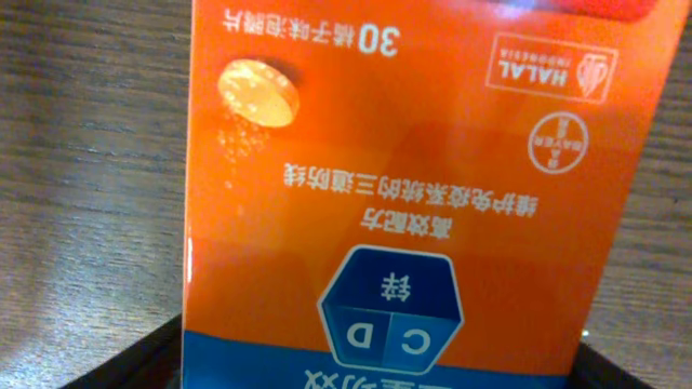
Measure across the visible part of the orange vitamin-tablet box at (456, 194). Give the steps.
Physical size: about 6.5 cm
Edges: (186, 194), (626, 194)
Apparent size = 626 - 186 = 440 px
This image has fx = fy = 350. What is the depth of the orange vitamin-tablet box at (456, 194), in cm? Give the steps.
Depth = focal length * physical size / apparent size = 350 * 6.5 / 440 = 5.2 cm
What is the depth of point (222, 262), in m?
0.05
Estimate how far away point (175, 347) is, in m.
0.07
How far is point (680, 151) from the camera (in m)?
0.09
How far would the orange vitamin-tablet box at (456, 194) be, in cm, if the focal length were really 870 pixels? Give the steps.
Depth = focal length * physical size / apparent size = 870 * 6.5 / 440 = 12.9 cm
